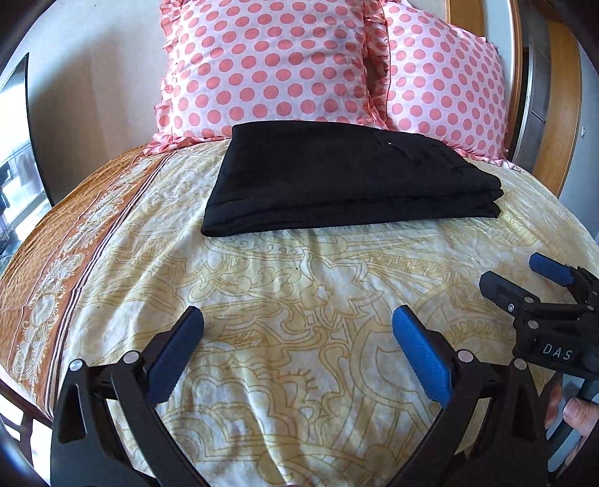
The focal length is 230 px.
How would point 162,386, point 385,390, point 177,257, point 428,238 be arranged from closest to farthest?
point 162,386 < point 385,390 < point 177,257 < point 428,238

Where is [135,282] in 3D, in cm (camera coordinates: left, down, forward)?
(11.6, 2.6, 13.3)

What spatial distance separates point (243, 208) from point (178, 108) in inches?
14.90

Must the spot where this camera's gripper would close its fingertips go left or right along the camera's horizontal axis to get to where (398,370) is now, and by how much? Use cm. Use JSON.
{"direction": "right", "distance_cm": 5.0}

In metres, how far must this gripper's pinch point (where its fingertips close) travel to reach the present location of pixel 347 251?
0.056

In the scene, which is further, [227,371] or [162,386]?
[227,371]

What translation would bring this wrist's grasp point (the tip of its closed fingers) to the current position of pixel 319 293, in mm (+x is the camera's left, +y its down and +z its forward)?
(-12, -6, 4)

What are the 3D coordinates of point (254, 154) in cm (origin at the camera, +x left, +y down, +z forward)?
(4.7, -9.5, 22.6)

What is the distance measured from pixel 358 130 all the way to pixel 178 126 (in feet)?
1.174

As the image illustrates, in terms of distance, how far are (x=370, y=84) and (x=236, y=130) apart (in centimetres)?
40.8

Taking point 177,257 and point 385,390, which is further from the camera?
point 177,257

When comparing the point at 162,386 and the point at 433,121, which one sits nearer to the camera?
the point at 162,386

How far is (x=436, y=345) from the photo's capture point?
0.236ft

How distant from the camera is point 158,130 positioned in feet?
1.406

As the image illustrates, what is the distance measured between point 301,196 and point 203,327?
0.358ft

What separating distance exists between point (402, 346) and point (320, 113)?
0.417 m

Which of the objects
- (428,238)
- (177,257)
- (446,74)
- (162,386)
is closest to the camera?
(162,386)

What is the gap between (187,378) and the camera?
0.296ft

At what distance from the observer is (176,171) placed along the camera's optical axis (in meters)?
0.288

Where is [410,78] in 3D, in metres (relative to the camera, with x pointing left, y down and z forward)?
(-0.244, -0.365, 0.363)

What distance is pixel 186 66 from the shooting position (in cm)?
32.4

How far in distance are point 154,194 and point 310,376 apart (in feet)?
0.843

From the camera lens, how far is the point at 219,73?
33.3 centimetres

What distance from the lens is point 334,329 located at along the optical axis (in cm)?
11.6

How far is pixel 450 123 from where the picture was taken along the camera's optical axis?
1.247 ft

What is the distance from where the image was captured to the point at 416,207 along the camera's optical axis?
6.94 inches

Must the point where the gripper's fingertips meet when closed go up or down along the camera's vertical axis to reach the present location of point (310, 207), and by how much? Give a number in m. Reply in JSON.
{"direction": "up", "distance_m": 0.063}
